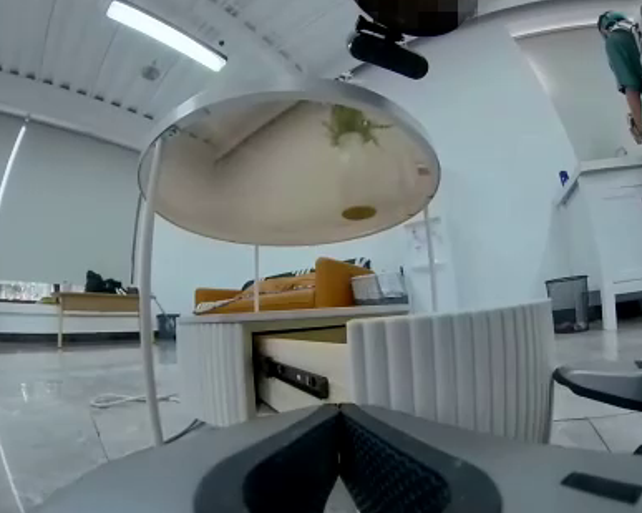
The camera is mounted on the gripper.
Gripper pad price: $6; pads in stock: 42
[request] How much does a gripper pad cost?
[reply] A gripper pad costs $6.
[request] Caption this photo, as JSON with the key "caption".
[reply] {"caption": "Low view of a round glass-topped table and an open white fluted drawer, with an orange sofa behind"}
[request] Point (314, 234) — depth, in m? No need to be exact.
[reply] 0.7
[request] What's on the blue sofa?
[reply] The sofa is orange rather than blue, and it has patterned black-and-white items on it.
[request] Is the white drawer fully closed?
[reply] No, it's pulled open.
